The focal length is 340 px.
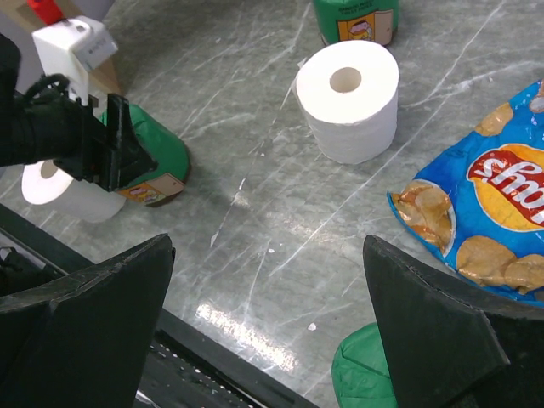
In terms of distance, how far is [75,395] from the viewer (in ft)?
0.268

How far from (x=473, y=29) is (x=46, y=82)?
20.50 inches

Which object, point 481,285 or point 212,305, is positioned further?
point 212,305

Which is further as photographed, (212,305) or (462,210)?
(212,305)

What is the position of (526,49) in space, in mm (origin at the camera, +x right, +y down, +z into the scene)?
(317, -195, 422)

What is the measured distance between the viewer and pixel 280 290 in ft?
1.373

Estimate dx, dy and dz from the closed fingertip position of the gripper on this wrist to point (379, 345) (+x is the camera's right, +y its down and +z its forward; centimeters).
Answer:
(8.6, 9.7, 11.8)

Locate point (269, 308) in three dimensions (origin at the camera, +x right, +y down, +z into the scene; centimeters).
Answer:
(-1.1, 13.2, 41.5)

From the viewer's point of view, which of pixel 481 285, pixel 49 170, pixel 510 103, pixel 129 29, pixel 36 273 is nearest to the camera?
pixel 481 285

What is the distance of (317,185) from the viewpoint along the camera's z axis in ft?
1.470

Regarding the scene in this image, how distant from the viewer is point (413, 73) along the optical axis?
1.506 feet

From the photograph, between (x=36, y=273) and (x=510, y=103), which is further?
(x=36, y=273)

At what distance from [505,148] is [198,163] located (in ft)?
1.331

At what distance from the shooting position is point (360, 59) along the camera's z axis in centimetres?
37.0

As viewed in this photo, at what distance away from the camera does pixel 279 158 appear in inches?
18.87

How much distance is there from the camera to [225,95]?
547 mm

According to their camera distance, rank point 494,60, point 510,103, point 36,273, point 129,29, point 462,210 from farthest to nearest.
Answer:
point 129,29 > point 36,273 > point 494,60 > point 510,103 > point 462,210

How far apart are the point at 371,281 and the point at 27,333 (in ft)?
0.373

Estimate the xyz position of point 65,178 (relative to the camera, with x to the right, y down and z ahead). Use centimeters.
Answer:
(-29.2, -3.2, 45.4)

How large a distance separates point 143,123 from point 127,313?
371 millimetres

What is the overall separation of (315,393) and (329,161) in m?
0.284

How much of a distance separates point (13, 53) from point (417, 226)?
1.295ft

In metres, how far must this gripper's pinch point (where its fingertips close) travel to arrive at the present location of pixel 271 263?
0.290

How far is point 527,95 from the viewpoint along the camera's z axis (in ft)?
1.228

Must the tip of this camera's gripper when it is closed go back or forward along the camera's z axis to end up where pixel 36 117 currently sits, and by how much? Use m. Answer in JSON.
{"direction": "forward", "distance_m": 0.143}

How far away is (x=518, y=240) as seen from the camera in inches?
13.34

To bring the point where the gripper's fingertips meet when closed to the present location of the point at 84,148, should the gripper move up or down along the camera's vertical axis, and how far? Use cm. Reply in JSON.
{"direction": "up", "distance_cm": 7.2}
